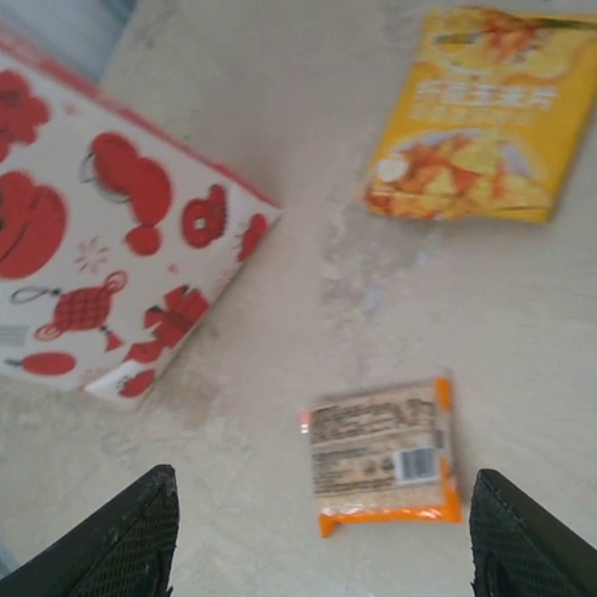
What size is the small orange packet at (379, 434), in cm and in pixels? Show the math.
Actual size ≈ 7.2 cm
Edges: (374, 389), (390, 519)
Size in pixels = √((390 - 374)² + (519 - 389)²) = 131 px
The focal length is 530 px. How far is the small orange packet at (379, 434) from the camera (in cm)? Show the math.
Depth = focal length × actual size / size in pixels = 530 × 7.2 / 131 = 29.1 cm
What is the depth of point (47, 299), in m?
0.30
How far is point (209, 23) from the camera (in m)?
0.59
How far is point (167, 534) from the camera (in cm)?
8.8
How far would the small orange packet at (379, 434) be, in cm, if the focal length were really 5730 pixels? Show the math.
Depth = focal length × actual size / size in pixels = 5730 × 7.2 / 131 = 314.9 cm
